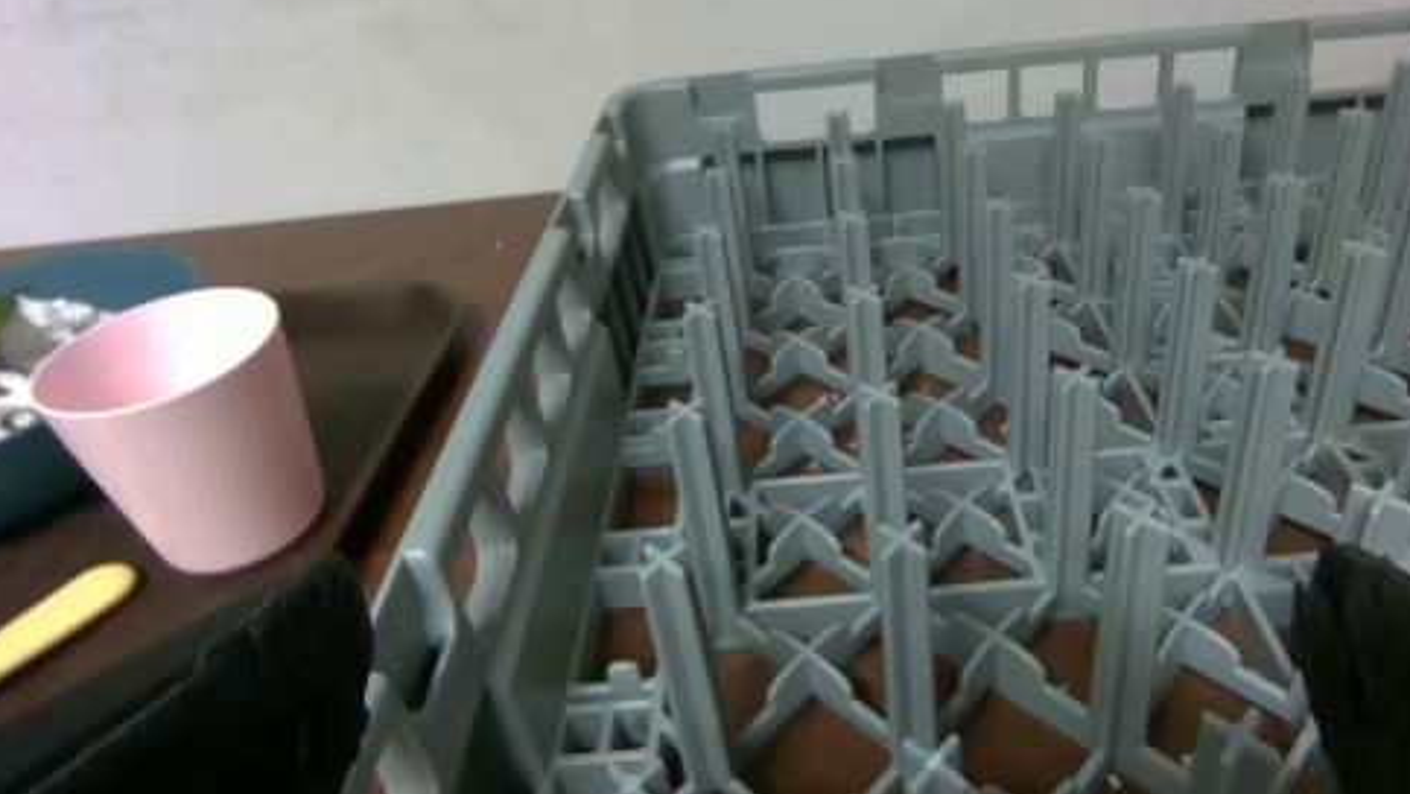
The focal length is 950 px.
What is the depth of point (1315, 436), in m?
0.330
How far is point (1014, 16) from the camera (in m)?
0.577
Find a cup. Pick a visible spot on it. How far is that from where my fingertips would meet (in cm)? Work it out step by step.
Where the fingertips would meet: pixel (812, 635), depth ≈ 9.5 cm
Cup: pixel (185, 465), depth ≈ 30.8 cm
Forward = object depth − fingertip depth = 30.8 − 9.5 = 21.3 cm
Right of the fingertips ≈ -20.6 cm
Down from the fingertips ≈ 2.4 cm
Total distance = √(forward² + right² + down²) = √(21.3² + (-20.6)² + 2.4²) = 29.7 cm
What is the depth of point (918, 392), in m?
0.395
